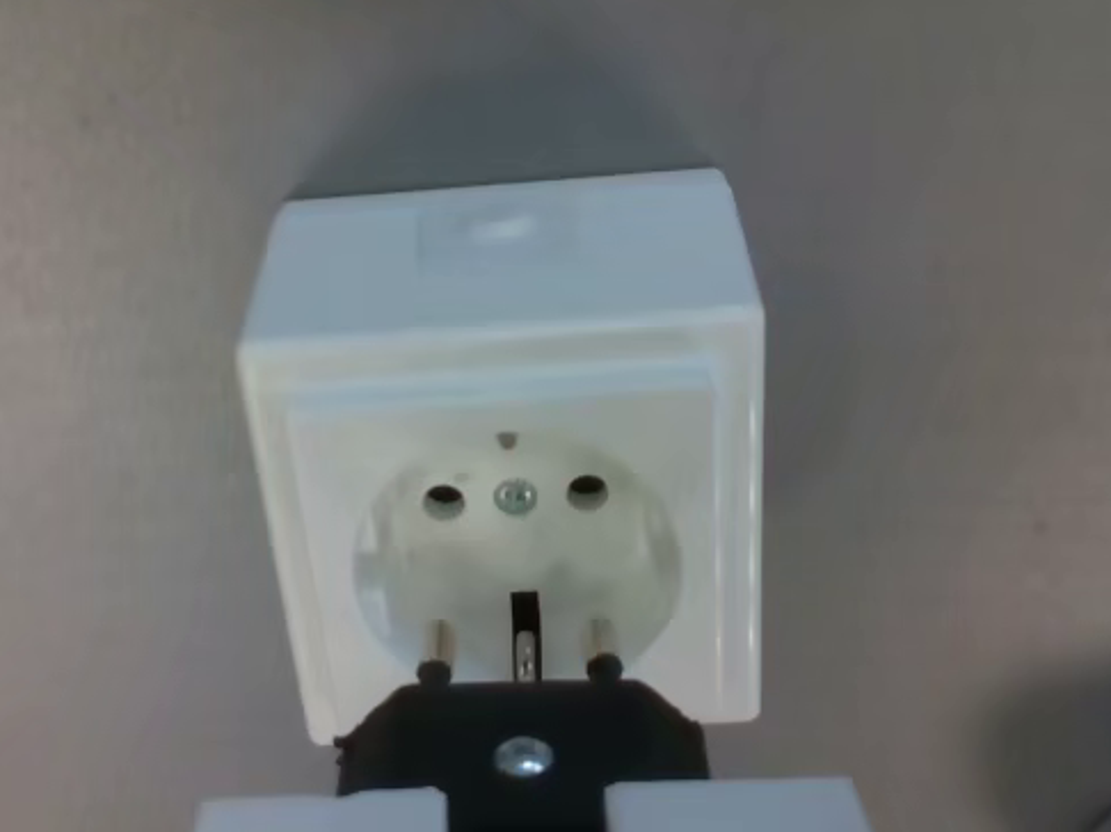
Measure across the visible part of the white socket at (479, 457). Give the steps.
Physical span ≈ 5.9 cm
Edge pixels: (259, 469), (759, 443)
Span in the image = √((759 − 259)² + (469 − 443)²) = 501 px
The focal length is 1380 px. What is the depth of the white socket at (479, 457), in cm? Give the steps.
Distance from the camera = focal length × physical span / span in the image = 1380 × 5.9 / 501 = 16.3 cm
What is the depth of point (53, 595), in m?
0.233
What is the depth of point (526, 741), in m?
0.120
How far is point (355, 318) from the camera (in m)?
0.163
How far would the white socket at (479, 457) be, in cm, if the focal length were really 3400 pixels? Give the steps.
Distance from the camera = focal length × physical span / span in the image = 3400 × 5.9 / 501 = 40.0 cm
